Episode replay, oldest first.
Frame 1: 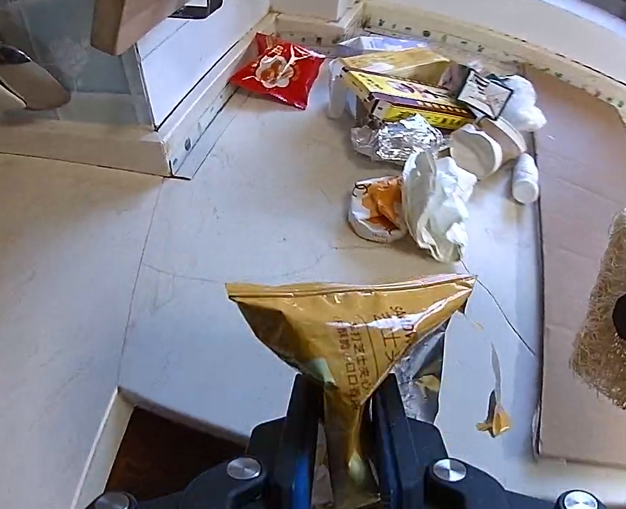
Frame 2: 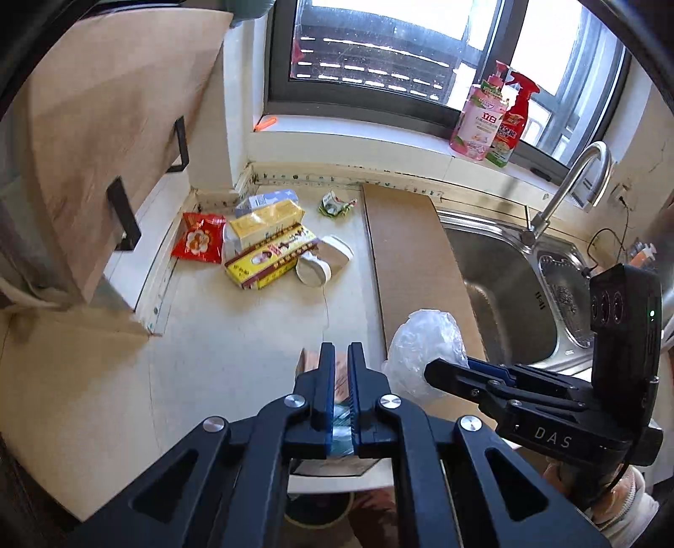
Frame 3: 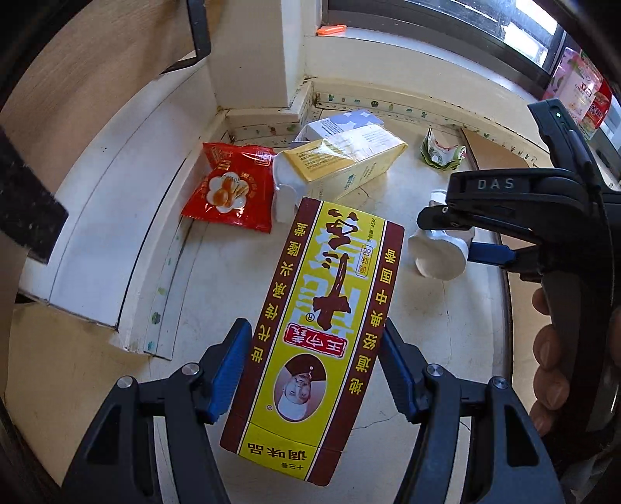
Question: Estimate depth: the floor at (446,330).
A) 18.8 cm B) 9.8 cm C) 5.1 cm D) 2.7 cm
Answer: A

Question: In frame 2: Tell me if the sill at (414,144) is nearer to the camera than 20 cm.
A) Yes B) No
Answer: B

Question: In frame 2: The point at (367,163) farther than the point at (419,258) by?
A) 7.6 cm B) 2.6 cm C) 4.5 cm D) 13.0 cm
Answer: A

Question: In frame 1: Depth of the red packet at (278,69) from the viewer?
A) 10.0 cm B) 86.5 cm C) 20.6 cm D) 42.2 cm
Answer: D

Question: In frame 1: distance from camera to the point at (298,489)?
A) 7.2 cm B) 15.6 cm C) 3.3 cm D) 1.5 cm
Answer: A

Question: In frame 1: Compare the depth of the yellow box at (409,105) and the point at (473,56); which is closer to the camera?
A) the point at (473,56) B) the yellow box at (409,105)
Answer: B

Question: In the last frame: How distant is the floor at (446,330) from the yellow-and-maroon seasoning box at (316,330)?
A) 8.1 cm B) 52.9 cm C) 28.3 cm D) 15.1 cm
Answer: D

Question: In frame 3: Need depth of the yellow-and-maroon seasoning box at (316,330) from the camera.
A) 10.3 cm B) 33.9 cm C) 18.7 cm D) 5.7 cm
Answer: A

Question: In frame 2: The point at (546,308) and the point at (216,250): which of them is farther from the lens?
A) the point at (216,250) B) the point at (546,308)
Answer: B

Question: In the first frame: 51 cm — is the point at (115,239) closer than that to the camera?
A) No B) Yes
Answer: B

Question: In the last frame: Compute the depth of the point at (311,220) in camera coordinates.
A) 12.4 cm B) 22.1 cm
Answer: A

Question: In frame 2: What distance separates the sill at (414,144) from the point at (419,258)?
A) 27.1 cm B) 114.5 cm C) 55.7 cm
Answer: A

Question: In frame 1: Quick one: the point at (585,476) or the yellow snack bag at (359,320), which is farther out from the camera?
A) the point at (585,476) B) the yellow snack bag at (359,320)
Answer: A

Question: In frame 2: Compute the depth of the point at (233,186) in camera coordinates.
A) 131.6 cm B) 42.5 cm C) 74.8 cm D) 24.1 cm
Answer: B

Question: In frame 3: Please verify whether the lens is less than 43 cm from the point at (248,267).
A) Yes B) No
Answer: A

